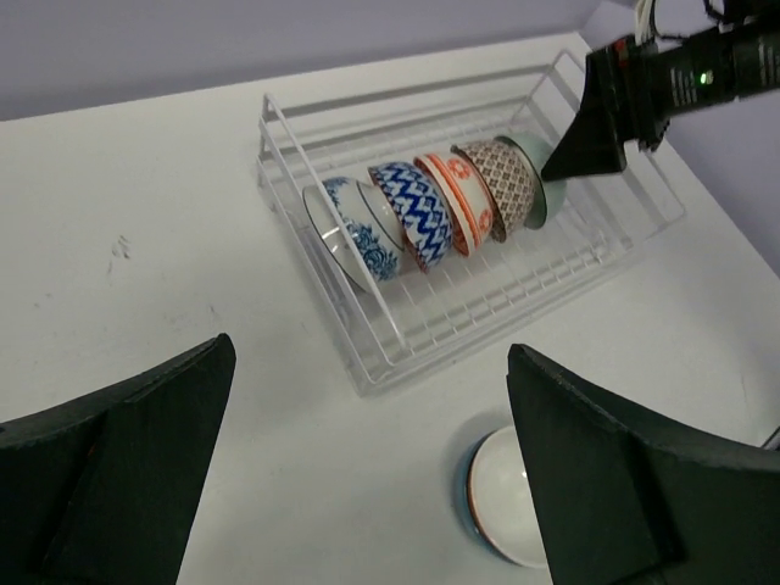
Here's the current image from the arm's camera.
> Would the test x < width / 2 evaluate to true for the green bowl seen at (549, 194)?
No.
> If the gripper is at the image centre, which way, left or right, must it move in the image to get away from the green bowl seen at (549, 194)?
Left.
